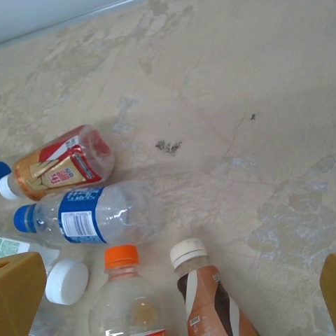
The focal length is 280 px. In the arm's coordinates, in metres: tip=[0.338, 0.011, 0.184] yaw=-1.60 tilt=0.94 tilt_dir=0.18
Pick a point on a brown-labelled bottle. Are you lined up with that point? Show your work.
Brown-labelled bottle: at (207, 301)
Going straight down, the gripper lands at: (236, 284)
Gap right in the image ≈ -0.019 m
Gap up in the image ≈ -0.014 m
Image right, in the arm's axes = (cos(yaw), sin(yaw)) = (cos(-1.60), sin(-1.60)) = (-0.029, -1.000)
Image up, in the arm's axes = (-sin(yaw), cos(yaw)) = (1.000, -0.029)
Move = gap right · image right + gap up · image up = -0.019 · (-0.029, -1.000) + (-0.014) · (1.000, -0.029) = (-0.013, 0.019) m
Target = tip + move = (0.338, 0.011) + (-0.013, 0.019) = (0.325, 0.030) m
Distance to move = √((-0.013)² + 0.019²) = 0.023 m
Lined up (within 0.02 m)? 0.023 ≥ 0.02, so no
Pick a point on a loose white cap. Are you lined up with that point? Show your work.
Loose white cap: at (67, 281)
Going straight down, the gripper lands at: (236, 284)
Gap right in the image ≈ -0.150 m
Gap up in the image ≈ 0.001 m
Image right, in the arm's axes = (cos(yaw), sin(yaw)) = (cos(-1.60), sin(-1.60)) = (-0.029, -1.000)
Image up, in the arm's axes = (-sin(yaw), cos(yaw)) = (1.000, -0.029)
Move = gap right · image right + gap up · image up = -0.150 · (-0.029, -1.000) + 0.001 · (1.000, -0.029) = (0.005, 0.150) m
Target = tip + move = (0.338, 0.011) + (0.005, 0.150) = (0.343, 0.161) m
Distance to move = √(0.005² + 0.150²) = 0.150 m
Lined up (within 0.02 m)? 0.150 ≥ 0.02, so no
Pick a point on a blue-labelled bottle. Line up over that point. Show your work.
Blue-labelled bottle: at (91, 213)
Going straight down, the gripper lands at: (236, 284)
Gap right in the image ≈ -0.117 m
Gap up in the image ≈ 0.057 m
Image right, in the arm's axes = (cos(yaw), sin(yaw)) = (cos(-1.60), sin(-1.60)) = (-0.029, -1.000)
Image up, in the arm's axes = (-sin(yaw), cos(yaw)) = (1.000, -0.029)
Move = gap right · image right + gap up · image up = -0.117 · (-0.029, -1.000) + 0.057 · (1.000, -0.029) = (0.060, 0.115) m
Target = tip + move = (0.338, 0.011) + (0.060, 0.115) = (0.398, 0.126) m
Distance to move = √(0.060² + 0.115²) = 0.130 m
Already lined up (within 0.02 m)? 0.130 ≥ 0.02, so no
